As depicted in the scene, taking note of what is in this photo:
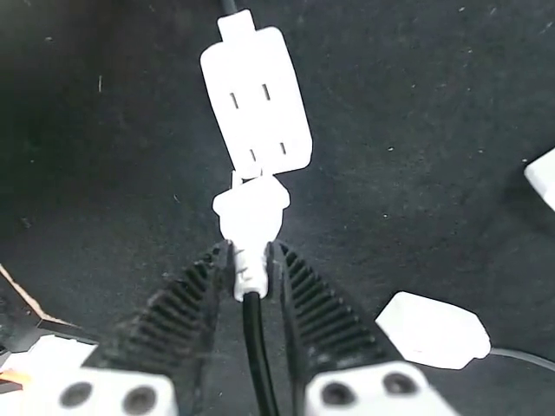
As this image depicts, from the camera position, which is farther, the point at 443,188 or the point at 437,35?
the point at 443,188

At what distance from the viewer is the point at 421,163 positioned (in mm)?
165

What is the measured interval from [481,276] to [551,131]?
7.6cm

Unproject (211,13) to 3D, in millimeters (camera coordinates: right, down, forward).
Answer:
(-22, -69, 143)

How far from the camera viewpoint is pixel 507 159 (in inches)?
6.33

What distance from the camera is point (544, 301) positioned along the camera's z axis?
0.198 meters

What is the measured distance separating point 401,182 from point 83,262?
0.170 meters

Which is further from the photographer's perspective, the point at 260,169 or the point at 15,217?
the point at 15,217

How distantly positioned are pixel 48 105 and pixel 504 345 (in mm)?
258

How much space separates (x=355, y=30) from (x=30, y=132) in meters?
0.145

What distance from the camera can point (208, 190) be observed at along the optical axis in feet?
0.602

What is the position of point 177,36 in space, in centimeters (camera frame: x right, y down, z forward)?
(-3.6, -6.2, 14.8)

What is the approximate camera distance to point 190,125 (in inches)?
6.56

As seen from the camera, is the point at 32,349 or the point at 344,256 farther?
the point at 32,349

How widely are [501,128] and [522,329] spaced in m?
0.120

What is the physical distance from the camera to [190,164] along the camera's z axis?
0.177 m

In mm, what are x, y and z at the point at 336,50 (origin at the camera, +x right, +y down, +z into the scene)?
(23, -56, 145)

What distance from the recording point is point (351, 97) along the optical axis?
154mm

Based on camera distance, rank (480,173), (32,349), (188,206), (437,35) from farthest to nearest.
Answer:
(32,349)
(188,206)
(480,173)
(437,35)

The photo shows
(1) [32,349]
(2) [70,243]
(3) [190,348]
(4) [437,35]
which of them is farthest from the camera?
(1) [32,349]

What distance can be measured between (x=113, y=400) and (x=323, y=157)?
0.123 meters

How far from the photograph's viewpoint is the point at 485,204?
173 mm

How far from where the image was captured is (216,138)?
169 mm
